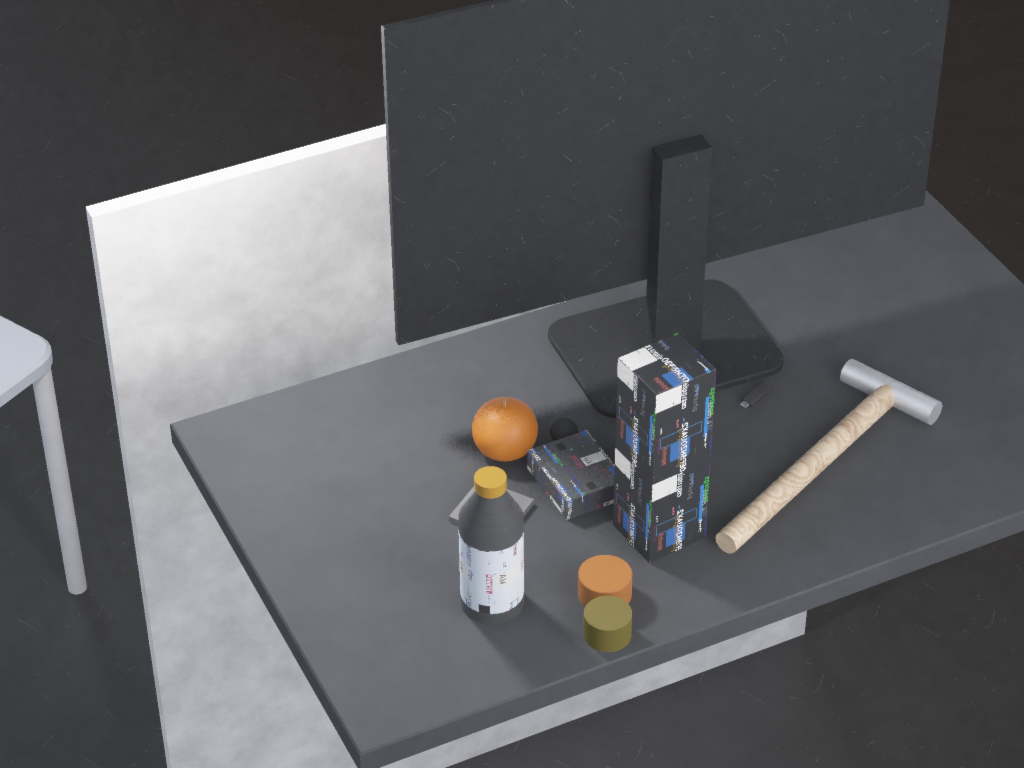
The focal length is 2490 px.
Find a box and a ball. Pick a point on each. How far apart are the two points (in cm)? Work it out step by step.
Box: pixel (663, 446), depth ~ 235.3 cm
Ball: pixel (562, 428), depth ~ 256.0 cm
Offset across the image ~ 9.2 cm
Depth offset = 256.0 - 235.3 = 20.7 cm
Distance = sqrt(offset across the image**2 + depth offset**2) = sqrt(9.2**2 + 20.7**2) = 22.7 cm
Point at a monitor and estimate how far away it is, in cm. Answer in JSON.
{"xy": [642, 159], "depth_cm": 250.9}
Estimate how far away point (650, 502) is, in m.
2.40
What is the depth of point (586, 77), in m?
2.42
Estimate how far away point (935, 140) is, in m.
4.57
